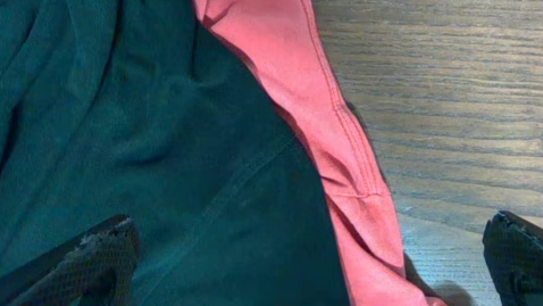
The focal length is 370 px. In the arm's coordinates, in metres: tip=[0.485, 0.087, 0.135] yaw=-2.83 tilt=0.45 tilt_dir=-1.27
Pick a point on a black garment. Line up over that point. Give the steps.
Black garment: pixel (111, 117)
Spot straight below the gripper: (309, 157)
Offset right in the image ≈ -0.120 m
Offset up in the image ≈ 0.022 m
Image right, in the arm's axes = (cos(yaw), sin(yaw)) = (cos(-2.83), sin(-2.83)) = (-0.952, -0.307)
Image up, in the arm's axes = (-sin(yaw), cos(yaw)) = (0.307, -0.952)
Move = offset right × image right + offset up × image up = -0.120 × (-0.952, -0.307) + 0.022 × (0.307, -0.952) = (0.121, 0.016) m
Goal = tip + move = (0.485, 0.087) + (0.121, 0.016) = (0.606, 0.103) m
Length of the move = √(0.121² + 0.016²) = 0.122 m
Already lined up (within 0.02 m)? 0.122 ≥ 0.02, so no
